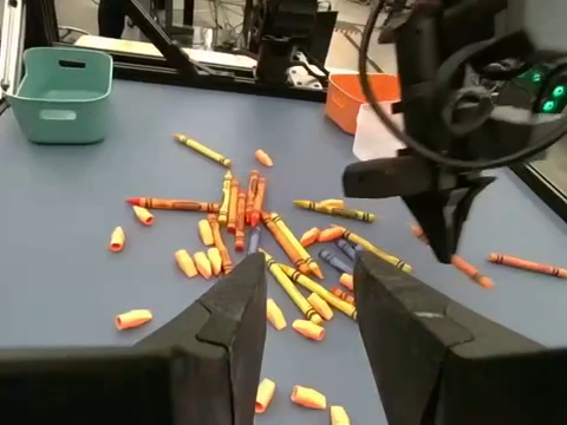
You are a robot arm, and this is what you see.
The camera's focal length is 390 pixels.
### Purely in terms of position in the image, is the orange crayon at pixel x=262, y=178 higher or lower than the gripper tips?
higher

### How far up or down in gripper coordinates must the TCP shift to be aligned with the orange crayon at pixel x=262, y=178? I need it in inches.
down by 2.6 inches

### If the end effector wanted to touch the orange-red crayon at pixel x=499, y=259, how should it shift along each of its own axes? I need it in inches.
right by 9.1 inches, down by 5.3 inches and forward by 10.6 inches

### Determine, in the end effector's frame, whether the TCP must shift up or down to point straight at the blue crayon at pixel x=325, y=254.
down

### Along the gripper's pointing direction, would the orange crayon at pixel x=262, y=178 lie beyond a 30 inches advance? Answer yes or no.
no

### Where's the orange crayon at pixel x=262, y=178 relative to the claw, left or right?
left

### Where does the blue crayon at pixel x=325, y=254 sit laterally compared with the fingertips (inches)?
right by 1.6 inches

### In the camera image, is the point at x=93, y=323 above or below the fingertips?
below

